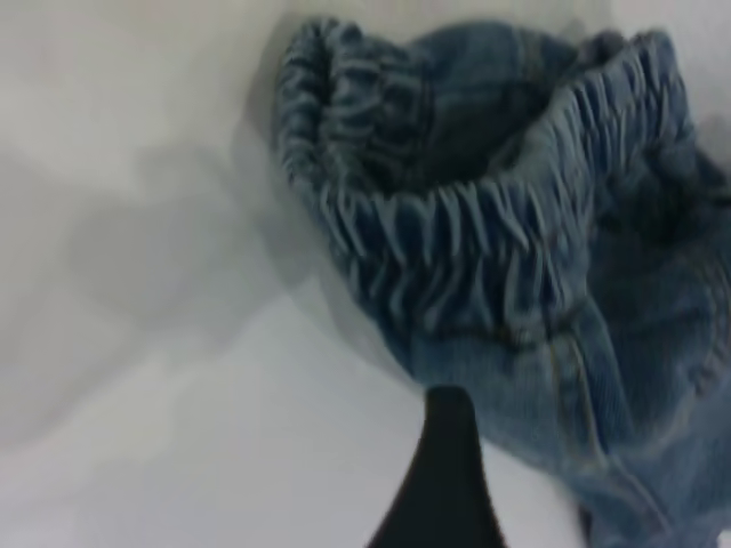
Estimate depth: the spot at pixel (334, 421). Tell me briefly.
27.2 centimeters, roughly.
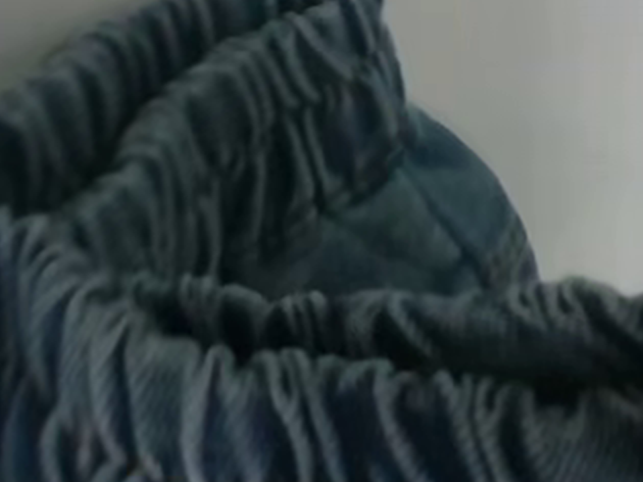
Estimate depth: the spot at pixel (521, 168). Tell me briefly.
33.1 centimeters, roughly.
